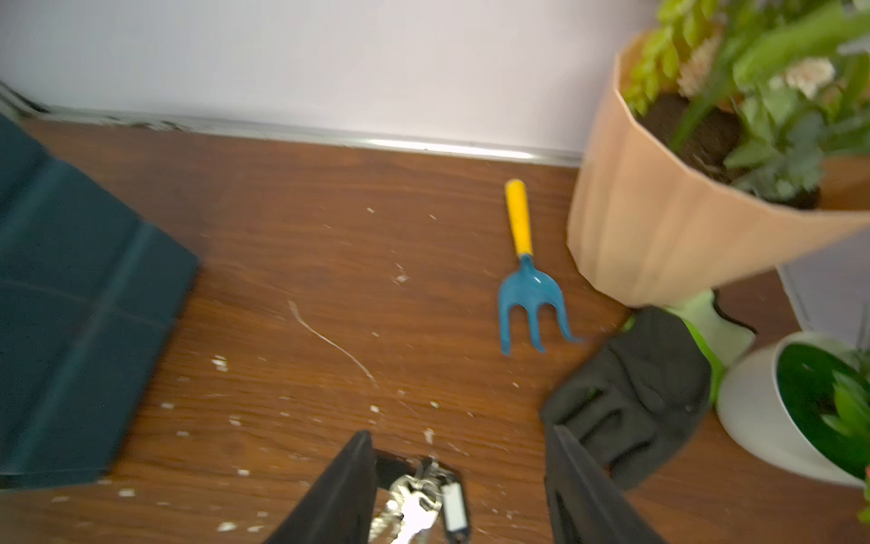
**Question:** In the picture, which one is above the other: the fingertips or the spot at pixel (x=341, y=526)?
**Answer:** the fingertips

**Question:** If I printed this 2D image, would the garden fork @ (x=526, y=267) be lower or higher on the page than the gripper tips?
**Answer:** higher

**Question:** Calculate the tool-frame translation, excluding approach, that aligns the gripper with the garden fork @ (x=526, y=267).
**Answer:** right 10.1 centimetres, down 6.9 centimetres

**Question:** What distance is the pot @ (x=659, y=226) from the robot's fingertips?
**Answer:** approximately 23.5 centimetres

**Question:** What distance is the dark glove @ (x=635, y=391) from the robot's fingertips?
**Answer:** approximately 27.6 centimetres

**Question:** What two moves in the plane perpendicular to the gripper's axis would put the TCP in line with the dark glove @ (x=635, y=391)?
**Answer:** right 18.5 centimetres, down 13.6 centimetres

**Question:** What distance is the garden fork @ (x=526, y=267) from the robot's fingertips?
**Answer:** approximately 29.4 centimetres

